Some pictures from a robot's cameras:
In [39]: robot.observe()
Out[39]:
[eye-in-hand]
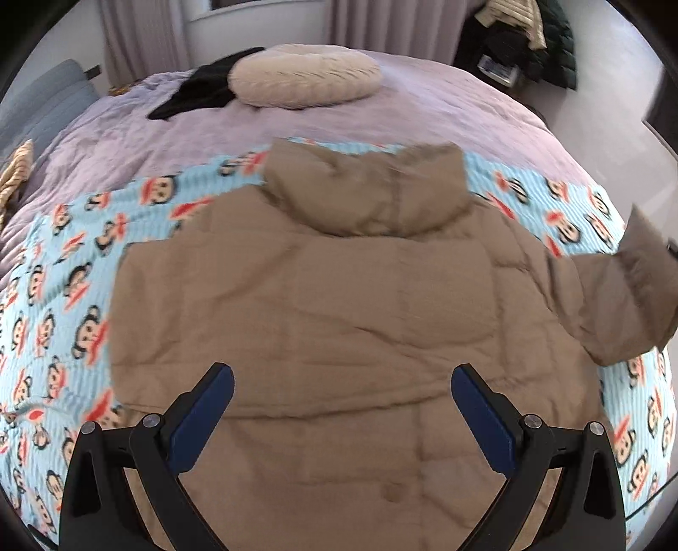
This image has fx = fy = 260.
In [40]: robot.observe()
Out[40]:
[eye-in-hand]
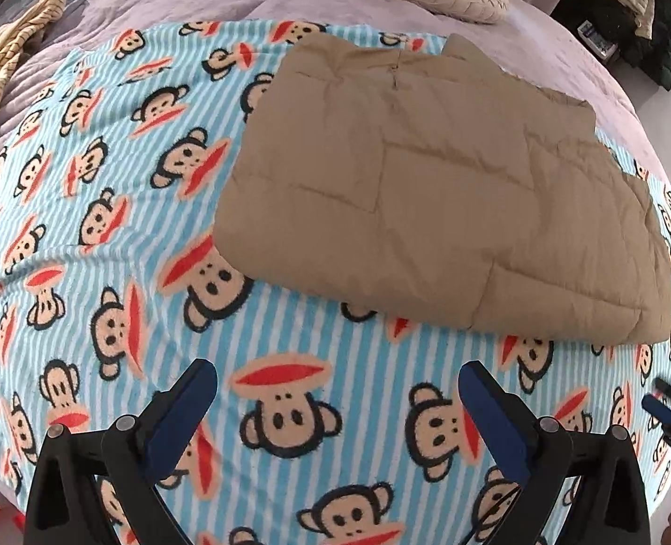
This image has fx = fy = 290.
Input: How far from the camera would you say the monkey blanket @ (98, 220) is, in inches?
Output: 8 in
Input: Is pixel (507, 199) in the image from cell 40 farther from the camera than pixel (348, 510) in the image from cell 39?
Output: yep
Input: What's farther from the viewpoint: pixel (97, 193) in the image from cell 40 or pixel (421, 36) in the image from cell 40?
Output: pixel (421, 36) in the image from cell 40
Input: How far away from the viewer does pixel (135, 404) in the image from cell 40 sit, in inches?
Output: 7 in
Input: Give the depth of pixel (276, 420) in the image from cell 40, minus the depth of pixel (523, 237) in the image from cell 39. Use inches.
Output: -3 in
